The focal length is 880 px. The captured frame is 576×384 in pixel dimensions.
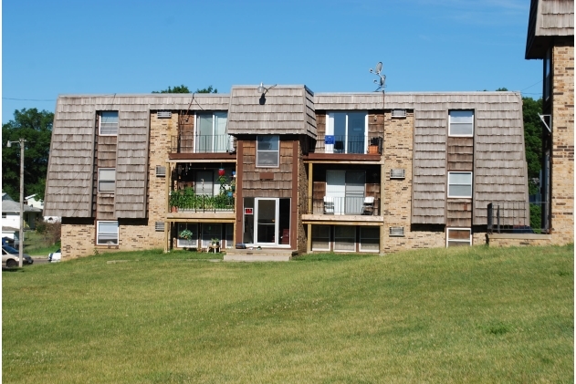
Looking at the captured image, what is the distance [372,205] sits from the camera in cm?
3575

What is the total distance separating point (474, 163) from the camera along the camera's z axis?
34344mm

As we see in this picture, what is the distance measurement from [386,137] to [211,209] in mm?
7636

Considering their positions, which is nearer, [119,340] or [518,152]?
[119,340]

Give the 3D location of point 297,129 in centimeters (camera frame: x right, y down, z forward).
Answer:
(35, -235, 3319)

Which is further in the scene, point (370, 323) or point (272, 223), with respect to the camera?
point (272, 223)

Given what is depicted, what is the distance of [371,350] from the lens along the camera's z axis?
39.4 ft

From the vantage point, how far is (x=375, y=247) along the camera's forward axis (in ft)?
118

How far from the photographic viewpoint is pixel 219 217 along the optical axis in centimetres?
3478

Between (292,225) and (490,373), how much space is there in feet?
79.9

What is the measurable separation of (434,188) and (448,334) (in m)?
22.4

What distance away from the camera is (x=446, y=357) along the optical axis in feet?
35.4

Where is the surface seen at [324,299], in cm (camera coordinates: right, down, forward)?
(77, 227, 1845)

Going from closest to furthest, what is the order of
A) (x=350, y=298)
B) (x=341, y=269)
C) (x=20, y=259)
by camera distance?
1. (x=350, y=298)
2. (x=341, y=269)
3. (x=20, y=259)

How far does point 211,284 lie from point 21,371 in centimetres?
1152

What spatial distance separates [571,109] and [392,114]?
37.5 ft

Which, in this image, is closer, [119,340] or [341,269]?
[119,340]

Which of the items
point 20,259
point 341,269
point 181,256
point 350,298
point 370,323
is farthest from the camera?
point 20,259

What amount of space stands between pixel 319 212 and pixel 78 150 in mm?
10396

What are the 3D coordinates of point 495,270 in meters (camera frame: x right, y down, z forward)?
(4.48, 1.70, 18.94)

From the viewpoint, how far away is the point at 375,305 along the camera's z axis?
16891 millimetres

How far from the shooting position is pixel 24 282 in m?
25.8

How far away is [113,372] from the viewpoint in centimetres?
1202
